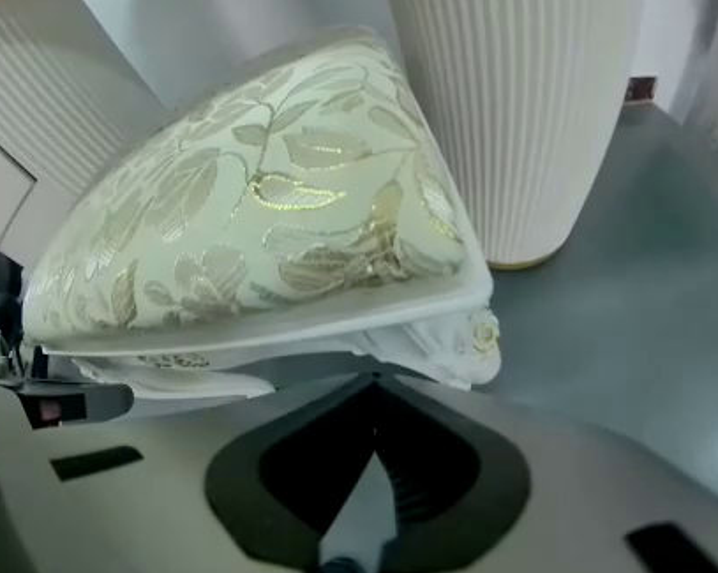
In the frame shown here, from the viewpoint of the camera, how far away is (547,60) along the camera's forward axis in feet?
0.49

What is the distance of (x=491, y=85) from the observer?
7.61 inches

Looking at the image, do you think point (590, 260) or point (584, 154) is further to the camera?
point (590, 260)

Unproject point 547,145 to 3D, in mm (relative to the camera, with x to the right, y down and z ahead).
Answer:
(210, -151, 229)

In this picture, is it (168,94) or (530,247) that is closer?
(530,247)

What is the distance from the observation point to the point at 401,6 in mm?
175

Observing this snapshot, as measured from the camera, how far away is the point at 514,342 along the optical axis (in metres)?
0.40

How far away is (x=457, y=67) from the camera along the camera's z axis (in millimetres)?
195

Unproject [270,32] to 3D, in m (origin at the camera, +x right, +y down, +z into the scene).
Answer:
(-0.212, -0.566, 0.431)

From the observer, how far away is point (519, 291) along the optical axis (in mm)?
434

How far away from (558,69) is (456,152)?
0.15 m

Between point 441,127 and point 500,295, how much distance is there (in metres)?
0.31

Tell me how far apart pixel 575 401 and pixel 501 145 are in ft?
1.28

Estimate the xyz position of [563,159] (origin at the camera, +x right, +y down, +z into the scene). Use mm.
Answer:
(242, -143, 242)

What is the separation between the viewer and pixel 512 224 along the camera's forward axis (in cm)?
35.4

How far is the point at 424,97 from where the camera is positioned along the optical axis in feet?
0.85

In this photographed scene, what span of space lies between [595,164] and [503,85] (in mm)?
190

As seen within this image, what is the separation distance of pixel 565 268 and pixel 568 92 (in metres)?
0.34

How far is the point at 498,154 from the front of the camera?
0.26 meters

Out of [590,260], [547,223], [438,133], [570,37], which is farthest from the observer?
[590,260]

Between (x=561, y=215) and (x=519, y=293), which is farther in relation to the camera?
(x=519, y=293)

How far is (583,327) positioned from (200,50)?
3.275 feet

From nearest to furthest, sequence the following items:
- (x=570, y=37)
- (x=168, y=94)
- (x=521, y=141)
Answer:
(x=570, y=37) < (x=521, y=141) < (x=168, y=94)
